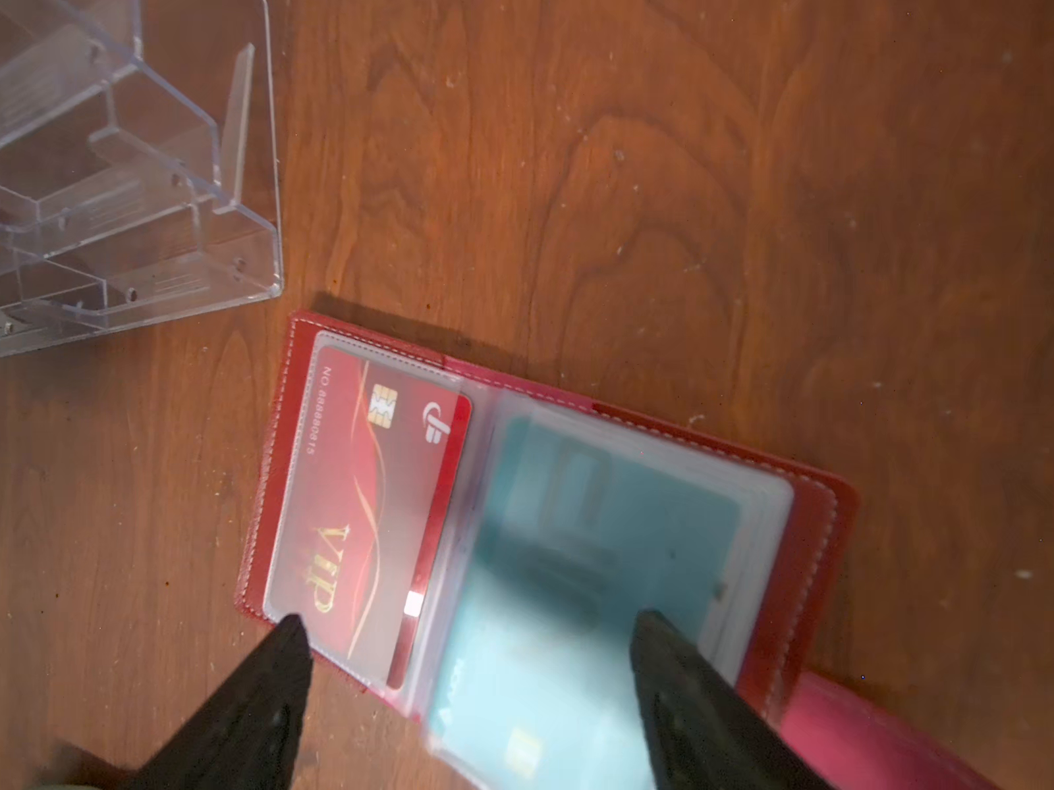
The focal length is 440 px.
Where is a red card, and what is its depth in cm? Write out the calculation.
Pixel: (384, 421)
Endpoints: (327, 654), (397, 360)
Size in the image = √((397 - 327)² + (654 - 360)²) = 302 px
Actual size ≈ 9.1 cm
Depth = focal length · actual size / size in the image = 440 · 9.1 / 302 = 13.3 cm
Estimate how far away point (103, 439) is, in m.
0.202
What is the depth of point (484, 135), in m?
0.131
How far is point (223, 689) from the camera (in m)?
0.071
